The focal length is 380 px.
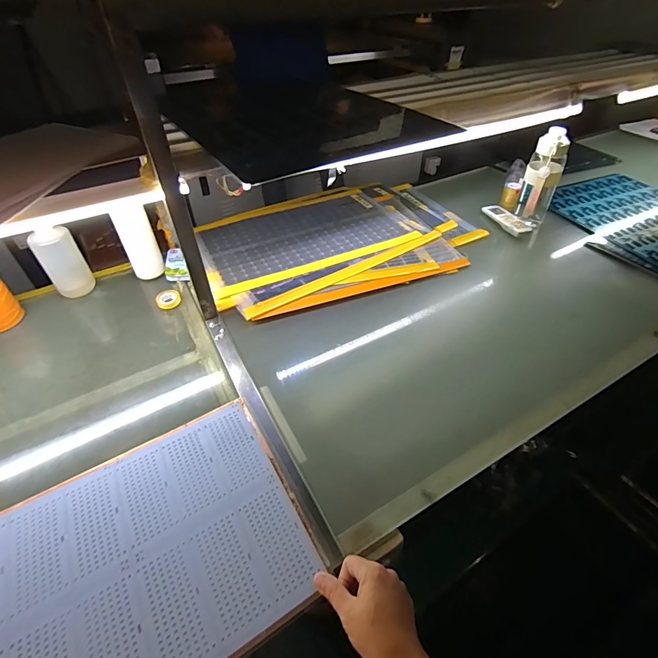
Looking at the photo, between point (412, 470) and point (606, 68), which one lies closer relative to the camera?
point (412, 470)

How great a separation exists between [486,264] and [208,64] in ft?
4.290

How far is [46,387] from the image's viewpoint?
2.080 ft

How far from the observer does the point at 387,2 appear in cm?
58.3

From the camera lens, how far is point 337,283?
2.715 ft

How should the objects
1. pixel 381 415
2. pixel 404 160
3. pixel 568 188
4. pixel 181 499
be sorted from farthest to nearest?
pixel 404 160 > pixel 568 188 > pixel 381 415 > pixel 181 499

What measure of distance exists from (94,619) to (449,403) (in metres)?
0.526

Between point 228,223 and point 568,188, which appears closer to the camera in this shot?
point 228,223

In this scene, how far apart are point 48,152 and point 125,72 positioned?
25.7 cm

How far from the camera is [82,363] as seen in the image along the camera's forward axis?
2.213ft

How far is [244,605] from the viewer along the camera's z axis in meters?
0.437

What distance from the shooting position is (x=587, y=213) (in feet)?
3.415

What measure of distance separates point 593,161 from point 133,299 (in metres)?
1.532

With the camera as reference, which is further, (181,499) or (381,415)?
(381,415)

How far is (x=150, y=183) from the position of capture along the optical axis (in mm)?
593

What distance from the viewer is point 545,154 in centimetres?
87.7

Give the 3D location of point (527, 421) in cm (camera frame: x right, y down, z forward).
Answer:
(31.2, 14.4, 60.5)

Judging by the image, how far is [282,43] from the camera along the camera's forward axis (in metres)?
1.358

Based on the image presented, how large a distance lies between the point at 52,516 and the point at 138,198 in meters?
0.549

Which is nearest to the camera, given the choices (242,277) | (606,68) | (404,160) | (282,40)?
(242,277)

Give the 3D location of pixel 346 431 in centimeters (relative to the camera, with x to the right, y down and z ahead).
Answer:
(2.7, 15.7, 59.9)

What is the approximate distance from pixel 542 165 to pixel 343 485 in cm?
85.8

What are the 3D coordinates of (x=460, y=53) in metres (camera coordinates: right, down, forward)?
(0.680, -1.426, 1.900)
